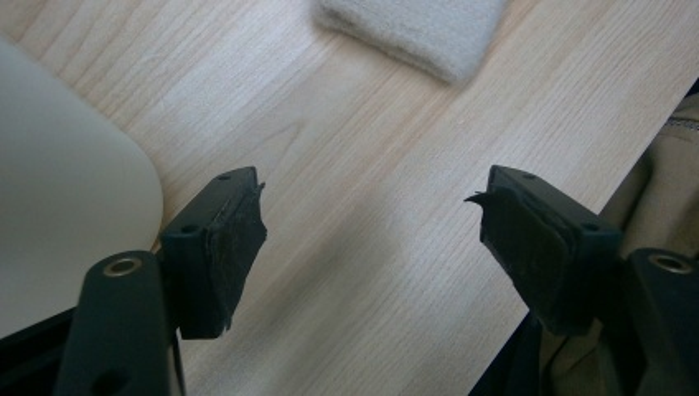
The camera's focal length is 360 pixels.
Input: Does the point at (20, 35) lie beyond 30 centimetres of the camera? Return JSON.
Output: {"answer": false}
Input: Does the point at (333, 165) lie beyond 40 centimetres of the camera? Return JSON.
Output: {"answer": false}
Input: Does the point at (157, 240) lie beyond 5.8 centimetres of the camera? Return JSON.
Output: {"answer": true}
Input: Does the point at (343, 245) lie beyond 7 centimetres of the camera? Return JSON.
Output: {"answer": true}
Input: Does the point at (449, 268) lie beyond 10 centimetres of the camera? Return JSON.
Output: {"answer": true}
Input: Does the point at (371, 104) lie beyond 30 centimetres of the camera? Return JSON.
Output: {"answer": false}
